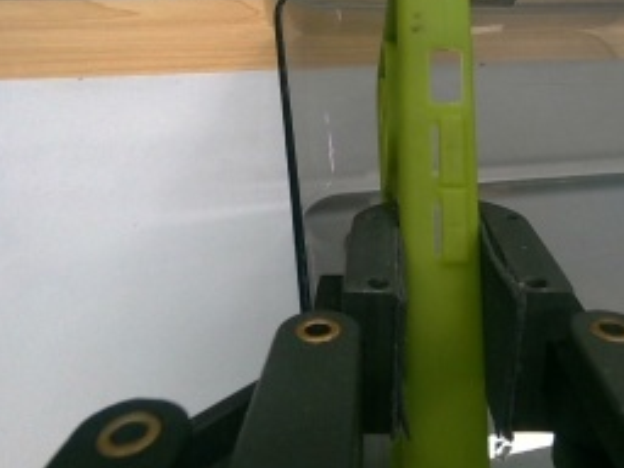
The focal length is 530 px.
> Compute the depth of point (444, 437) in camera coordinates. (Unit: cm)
Approx. 8.9 centimeters
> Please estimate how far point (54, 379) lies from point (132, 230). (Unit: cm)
Approx. 5.9 centimeters
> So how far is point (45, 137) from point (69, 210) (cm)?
Approx. 4.3 centimeters
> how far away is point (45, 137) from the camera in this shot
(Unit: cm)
Approx. 24.2 centimeters
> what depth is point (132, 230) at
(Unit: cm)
Approx. 21.5 centimeters
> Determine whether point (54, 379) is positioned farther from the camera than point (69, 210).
No
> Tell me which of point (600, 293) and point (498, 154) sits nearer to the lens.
Point (600, 293)
